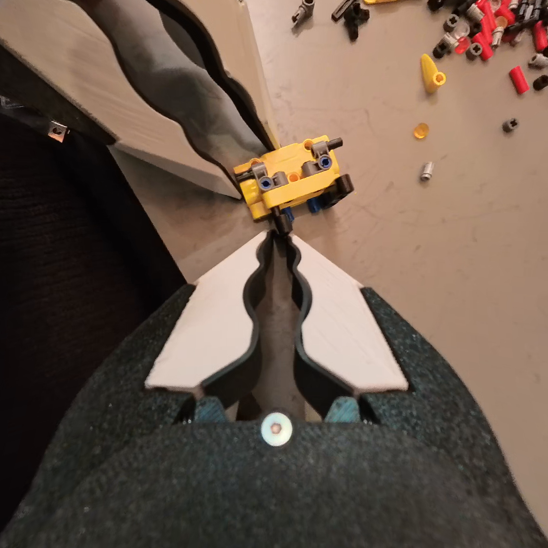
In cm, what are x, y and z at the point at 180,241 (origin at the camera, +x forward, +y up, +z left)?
(15.4, 1.9, 5.3)

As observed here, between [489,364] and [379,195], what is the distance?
12.6 cm

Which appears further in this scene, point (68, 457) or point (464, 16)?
point (464, 16)

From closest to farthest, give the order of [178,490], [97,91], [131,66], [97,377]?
[178,490]
[97,377]
[97,91]
[131,66]

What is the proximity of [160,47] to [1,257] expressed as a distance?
0.138 m

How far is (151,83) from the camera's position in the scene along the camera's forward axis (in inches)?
5.84

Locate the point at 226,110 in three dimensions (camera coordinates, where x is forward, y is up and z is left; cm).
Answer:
(15.0, 9.6, 2.7)

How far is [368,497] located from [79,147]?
19.8 cm

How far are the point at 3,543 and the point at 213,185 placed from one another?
0.127 metres

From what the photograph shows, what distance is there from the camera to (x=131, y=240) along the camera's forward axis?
15.8cm

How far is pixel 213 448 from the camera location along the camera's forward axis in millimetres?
51

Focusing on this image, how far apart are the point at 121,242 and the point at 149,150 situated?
71 mm

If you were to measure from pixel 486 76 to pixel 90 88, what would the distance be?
0.212 metres

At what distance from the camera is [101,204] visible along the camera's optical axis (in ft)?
0.510

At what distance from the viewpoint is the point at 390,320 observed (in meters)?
0.082

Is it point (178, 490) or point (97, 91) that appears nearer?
point (178, 490)

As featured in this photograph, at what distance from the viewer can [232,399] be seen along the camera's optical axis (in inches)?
2.91

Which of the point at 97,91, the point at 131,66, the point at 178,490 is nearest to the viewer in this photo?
the point at 178,490

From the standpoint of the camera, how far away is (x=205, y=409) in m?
0.060

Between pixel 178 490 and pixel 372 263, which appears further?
pixel 372 263

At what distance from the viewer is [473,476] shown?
50 mm

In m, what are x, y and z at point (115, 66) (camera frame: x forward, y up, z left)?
(0.090, 0.072, 0.055)

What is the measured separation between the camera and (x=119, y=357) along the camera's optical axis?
0.073m
